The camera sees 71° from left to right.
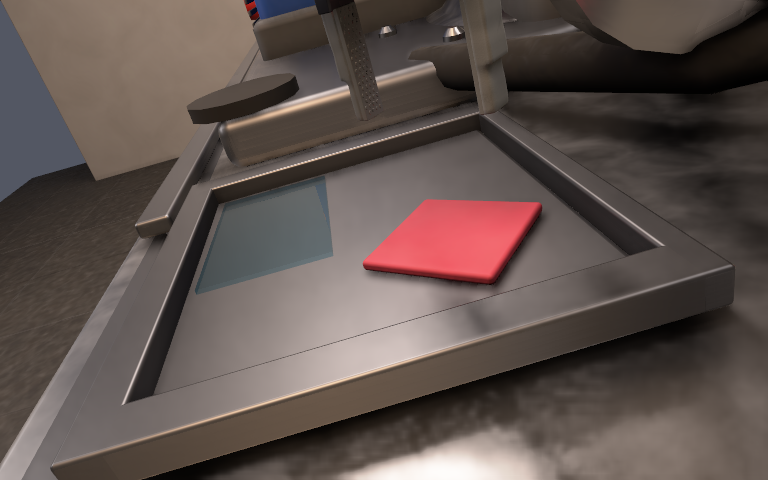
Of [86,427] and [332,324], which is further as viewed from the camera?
[332,324]

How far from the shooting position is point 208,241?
508 millimetres

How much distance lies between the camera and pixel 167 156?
453.9 cm

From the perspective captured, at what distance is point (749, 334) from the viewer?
272mm

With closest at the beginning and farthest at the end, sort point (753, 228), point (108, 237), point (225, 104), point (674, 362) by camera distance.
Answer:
1. point (674, 362)
2. point (753, 228)
3. point (225, 104)
4. point (108, 237)

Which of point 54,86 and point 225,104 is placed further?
point 54,86

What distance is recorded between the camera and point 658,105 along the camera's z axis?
1.887 feet

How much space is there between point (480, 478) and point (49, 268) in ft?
11.08

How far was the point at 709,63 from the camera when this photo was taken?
1.403ft

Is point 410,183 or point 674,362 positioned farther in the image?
point 410,183

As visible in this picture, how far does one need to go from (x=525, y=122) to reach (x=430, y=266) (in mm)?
342

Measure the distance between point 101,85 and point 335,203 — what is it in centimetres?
445.6

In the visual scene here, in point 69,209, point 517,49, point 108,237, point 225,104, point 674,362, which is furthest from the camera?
point 69,209

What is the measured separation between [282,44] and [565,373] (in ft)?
3.46

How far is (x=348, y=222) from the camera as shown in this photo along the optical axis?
468 millimetres

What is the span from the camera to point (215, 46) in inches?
166.49

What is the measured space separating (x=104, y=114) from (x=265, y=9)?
3778mm

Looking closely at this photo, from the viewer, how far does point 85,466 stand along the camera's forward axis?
26.2 cm

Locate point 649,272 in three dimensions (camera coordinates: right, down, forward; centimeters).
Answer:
(13.6, 1.7, 27.8)

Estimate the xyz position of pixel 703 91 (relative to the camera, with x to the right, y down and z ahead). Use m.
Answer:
(0.266, -0.124, 0.452)

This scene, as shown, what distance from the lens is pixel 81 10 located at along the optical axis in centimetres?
399.4

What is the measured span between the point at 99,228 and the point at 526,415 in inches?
144.91

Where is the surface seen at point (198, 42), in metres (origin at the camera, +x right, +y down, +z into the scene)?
(-1.437, -1.530, 4.199)
